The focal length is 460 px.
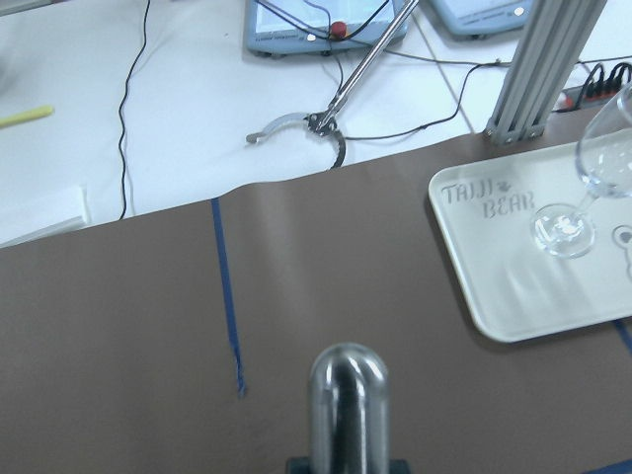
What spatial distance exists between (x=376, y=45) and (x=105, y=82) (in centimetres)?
51.4

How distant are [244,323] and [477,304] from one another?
0.26 m

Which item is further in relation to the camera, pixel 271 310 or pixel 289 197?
pixel 289 197

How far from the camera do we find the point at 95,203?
735 mm

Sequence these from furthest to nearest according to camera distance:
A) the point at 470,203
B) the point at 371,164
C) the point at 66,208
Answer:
1. the point at 66,208
2. the point at 371,164
3. the point at 470,203

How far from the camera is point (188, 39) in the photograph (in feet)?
3.01

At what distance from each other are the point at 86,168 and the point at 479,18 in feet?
2.44

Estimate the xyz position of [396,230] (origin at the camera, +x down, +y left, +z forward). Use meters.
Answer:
(-0.011, -0.096, 0.552)

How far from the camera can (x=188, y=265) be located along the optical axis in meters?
0.55

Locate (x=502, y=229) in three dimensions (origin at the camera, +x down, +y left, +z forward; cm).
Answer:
(-1.2, -21.8, 53.9)

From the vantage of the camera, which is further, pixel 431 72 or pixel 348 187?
pixel 431 72

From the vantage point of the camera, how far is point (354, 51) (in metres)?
0.85

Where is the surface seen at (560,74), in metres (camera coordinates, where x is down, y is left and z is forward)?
(-0.182, -0.269, 0.505)

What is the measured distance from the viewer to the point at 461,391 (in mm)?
457

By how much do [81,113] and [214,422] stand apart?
25.56 inches

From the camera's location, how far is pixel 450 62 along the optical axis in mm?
825

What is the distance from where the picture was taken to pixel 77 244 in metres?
0.58

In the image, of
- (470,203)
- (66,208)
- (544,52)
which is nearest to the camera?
(544,52)

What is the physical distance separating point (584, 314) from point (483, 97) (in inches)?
17.20

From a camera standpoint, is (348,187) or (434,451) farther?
(348,187)

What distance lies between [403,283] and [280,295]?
13.9 centimetres

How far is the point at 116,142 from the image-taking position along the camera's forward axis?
2.615ft

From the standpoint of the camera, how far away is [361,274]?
52.8 cm
